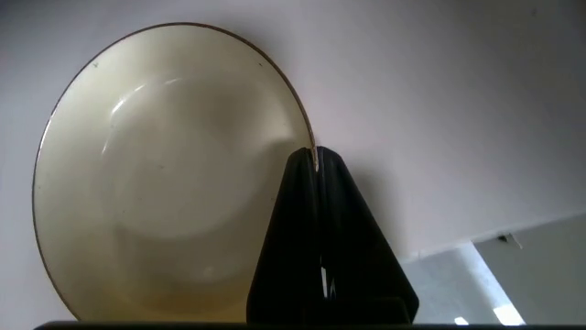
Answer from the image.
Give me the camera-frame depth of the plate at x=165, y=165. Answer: The distance from the camera to the plate at x=165, y=165 is 160 mm.
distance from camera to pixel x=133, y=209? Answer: The camera sees pixel x=133, y=209 at a depth of 159 mm.
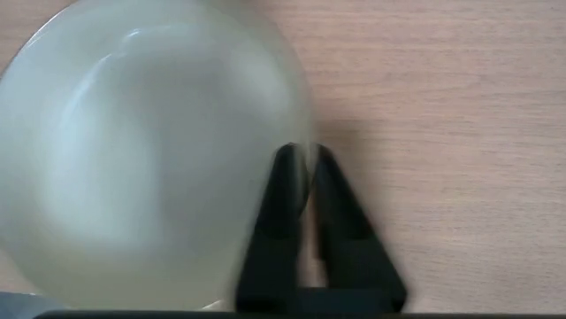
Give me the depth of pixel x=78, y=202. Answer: The distance from the camera to pixel x=78, y=202 is 149 mm.
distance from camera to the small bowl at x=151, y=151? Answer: The camera sees the small bowl at x=151, y=151 at a depth of 149 mm.
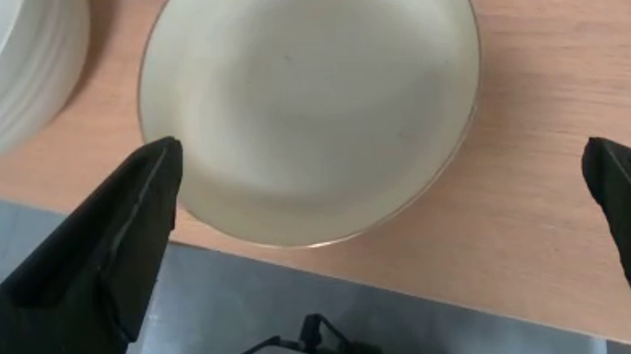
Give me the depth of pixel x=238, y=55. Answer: The distance from the camera to pixel x=238, y=55 is 220 mm.
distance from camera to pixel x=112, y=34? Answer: The camera sees pixel x=112, y=34 at a depth of 257 mm.
